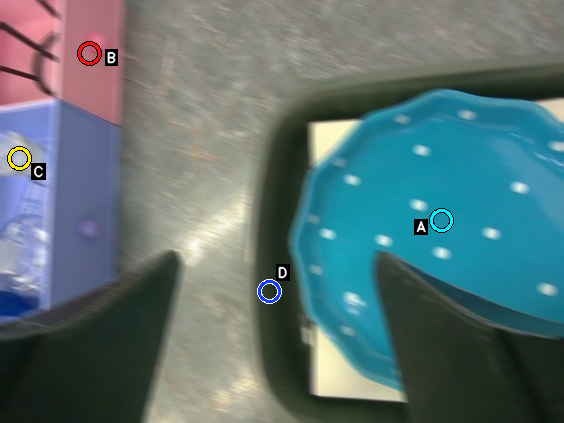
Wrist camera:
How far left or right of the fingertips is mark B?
left 7.3 in
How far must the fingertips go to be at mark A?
approximately 5.4 in
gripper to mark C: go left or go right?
left
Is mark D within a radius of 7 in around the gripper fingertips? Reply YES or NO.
YES
